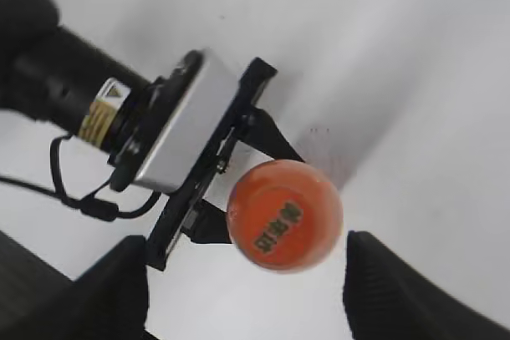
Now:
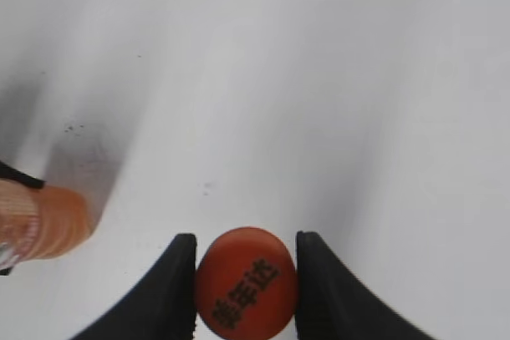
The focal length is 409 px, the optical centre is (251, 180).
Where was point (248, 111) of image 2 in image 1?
[474, 173]
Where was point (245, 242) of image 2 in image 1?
moved
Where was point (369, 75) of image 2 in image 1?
out of view
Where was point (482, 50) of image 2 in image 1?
out of view
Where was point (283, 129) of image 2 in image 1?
[506, 200]
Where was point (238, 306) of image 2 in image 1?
moved
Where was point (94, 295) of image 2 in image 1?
[284, 297]
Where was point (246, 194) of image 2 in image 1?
[448, 251]
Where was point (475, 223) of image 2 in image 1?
out of view
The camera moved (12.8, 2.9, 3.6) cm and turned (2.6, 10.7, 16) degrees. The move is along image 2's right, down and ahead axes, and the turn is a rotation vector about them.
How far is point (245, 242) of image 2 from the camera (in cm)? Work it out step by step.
Same point in image 1: it moved, so can't triangulate
Depth by eye ≈ 10.8 cm
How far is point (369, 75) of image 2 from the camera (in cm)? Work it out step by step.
Same point in image 1: out of view, so can't triangulate
Depth by eye ≈ 38.9 cm
